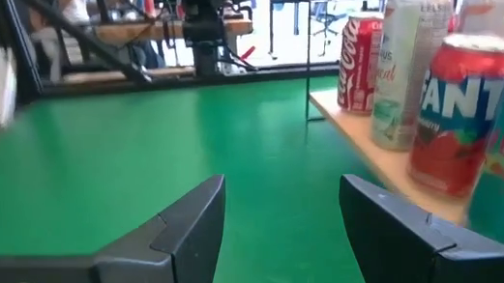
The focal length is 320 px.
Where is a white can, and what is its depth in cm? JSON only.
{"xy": [418, 10], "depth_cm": 26.4}
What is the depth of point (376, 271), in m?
0.089
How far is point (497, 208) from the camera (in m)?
0.196
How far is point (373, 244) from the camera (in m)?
0.088
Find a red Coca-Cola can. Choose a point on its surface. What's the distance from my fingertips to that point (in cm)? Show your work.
Where the fingertips would meet: pixel (289, 192), depth ≈ 10.9 cm
Red Coca-Cola can: pixel (362, 33), depth ≈ 36.6 cm
Forward = object depth - fingertip depth = 36.6 - 10.9 = 25.7 cm
Right of the fingertips ≈ 11.0 cm
Down from the fingertips ≈ -14.3 cm
Straight-line distance = sqrt(forward^2 + right^2 + down^2) = sqrt(25.7^2 + 11.0^2 + (-14.3)^2) = 31.4 cm
